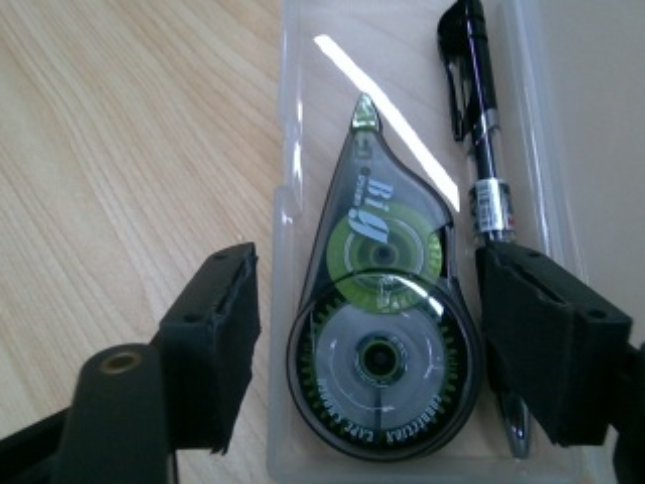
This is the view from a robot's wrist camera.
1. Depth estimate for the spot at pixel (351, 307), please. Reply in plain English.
The spot at pixel (351, 307) sits 9.1cm from the camera.
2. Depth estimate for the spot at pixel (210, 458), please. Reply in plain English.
The spot at pixel (210, 458) sits 12.0cm from the camera.
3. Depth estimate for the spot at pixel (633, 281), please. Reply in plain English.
The spot at pixel (633, 281) sits 12.4cm from the camera.
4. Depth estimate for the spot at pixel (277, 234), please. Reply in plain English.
The spot at pixel (277, 234) sits 13.8cm from the camera.
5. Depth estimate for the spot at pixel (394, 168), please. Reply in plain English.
The spot at pixel (394, 168) sits 10.2cm from the camera.
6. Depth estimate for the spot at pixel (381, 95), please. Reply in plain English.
The spot at pixel (381, 95) sits 14.9cm from the camera.
